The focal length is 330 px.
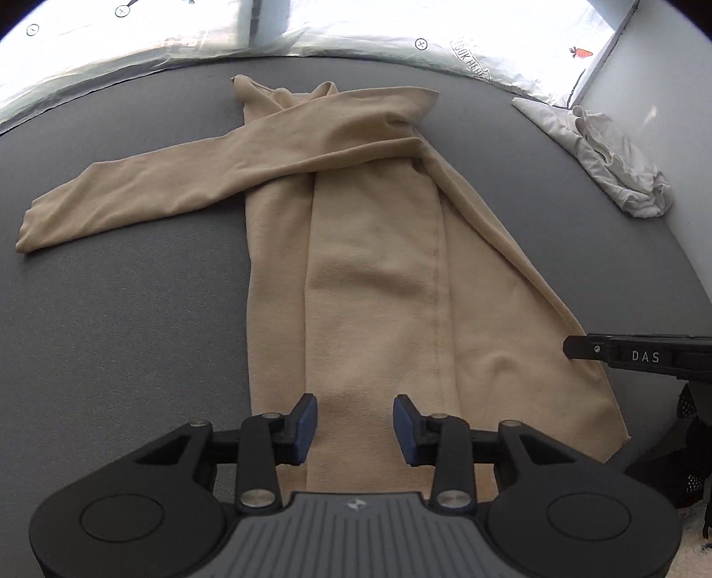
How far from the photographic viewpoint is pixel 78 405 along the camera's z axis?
0.152 m

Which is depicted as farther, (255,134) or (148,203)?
(255,134)

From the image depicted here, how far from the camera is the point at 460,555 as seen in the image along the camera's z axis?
0.044 meters

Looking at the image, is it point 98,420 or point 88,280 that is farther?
point 88,280

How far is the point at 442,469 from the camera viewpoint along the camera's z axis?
2.82 inches

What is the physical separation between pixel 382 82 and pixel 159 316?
48.9 cm

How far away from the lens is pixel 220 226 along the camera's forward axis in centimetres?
23.4

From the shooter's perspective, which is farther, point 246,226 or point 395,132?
point 395,132

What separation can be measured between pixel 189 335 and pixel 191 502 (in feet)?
0.514

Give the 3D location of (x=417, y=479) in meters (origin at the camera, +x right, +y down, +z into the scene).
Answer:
(0.034, 0.084, 0.164)

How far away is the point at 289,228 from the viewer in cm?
22.5

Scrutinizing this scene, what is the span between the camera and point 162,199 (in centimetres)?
22.9

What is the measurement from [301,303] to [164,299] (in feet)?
0.314

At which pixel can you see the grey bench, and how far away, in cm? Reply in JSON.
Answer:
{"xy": [124, 337], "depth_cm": 18.0}

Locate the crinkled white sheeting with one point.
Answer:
[133,40]

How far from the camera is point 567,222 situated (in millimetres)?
346

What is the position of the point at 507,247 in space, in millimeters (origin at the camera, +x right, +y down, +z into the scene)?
(135, -69, 269)

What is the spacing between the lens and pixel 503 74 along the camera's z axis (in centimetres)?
56.5

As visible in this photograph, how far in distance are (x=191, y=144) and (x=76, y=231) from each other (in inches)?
5.58
